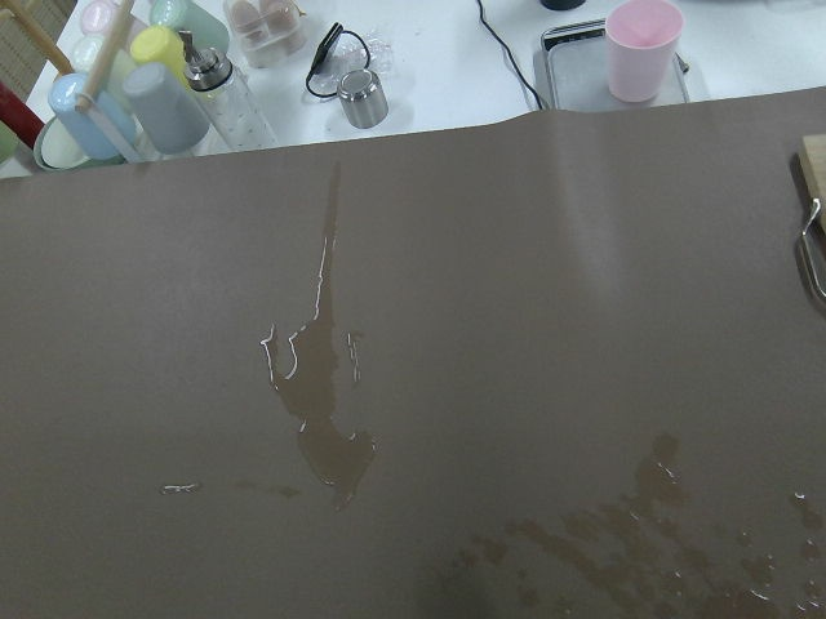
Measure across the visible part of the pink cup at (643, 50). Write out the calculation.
Physical size ≈ 6.2 cm
Opposite edges: (608, 50), (674, 50)
Size in the image = 674 − 608 = 66 px
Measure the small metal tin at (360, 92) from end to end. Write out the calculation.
Physical size ≈ 7.1 cm
Opposite edges: (353, 71), (371, 126)
Size in the image = √((371 − 353)² + (126 − 71)²) = 58 px
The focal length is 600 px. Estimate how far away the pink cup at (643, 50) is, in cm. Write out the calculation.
Depth = focal length × physical size / size in the image = 600 × 6.2 / 66 = 56.4 cm
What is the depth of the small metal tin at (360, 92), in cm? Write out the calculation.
Depth = focal length × physical size / size in the image = 600 × 7.1 / 58 = 73.4 cm
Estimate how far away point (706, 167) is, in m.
0.531
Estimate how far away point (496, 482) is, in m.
0.446
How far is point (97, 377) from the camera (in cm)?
56.7
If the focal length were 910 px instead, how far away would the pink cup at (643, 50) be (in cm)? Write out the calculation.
Depth = focal length × physical size / size in the image = 910 × 6.2 / 66 = 85.5 cm
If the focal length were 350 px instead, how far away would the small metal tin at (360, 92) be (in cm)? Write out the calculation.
Depth = focal length × physical size / size in the image = 350 × 7.1 / 58 = 42.8 cm
